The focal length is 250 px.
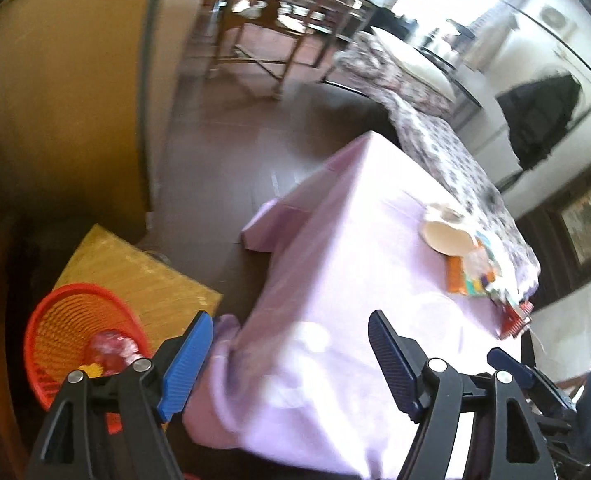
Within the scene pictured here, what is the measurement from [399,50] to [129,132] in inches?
59.01

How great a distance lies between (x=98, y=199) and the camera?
474 mm

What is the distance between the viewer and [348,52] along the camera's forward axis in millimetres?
1300

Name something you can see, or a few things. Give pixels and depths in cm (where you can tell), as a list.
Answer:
- packet (474,279): 29.3 cm
- red mesh basket (72,327)
- yellow mat (138,277): 45.6 cm
- cup (449,236): 30.1 cm

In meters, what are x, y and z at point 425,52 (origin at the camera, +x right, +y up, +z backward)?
(1.136, 1.652, -1.548)

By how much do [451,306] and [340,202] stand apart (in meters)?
0.21

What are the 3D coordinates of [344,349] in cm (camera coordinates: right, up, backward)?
(4.3, -9.5, -20.5)

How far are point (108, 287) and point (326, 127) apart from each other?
1.27 metres

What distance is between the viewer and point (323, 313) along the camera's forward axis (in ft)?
0.70

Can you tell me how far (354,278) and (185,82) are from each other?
1383mm

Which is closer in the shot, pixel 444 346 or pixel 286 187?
pixel 444 346

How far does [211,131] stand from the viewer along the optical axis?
970 mm

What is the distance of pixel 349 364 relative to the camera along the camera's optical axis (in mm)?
199

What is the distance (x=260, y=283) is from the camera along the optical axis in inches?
29.10

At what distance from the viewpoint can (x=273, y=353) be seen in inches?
7.59

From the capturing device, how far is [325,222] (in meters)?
0.34

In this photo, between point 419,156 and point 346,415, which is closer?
point 346,415

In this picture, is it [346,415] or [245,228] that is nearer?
[346,415]
